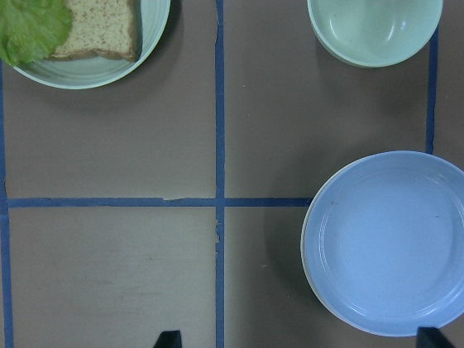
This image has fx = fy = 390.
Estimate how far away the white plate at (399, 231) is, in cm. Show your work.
Actual size ≈ 21.0 cm
Edge pixels: (398, 151), (398, 336)
Size in pixels = 336 − 151 = 185 px
Depth = focal length × actual size ÷ size in pixels = 390 × 21.0 ÷ 185 = 44.3 cm
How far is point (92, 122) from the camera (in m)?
0.434
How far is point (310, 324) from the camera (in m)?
0.468
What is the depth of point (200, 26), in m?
0.430
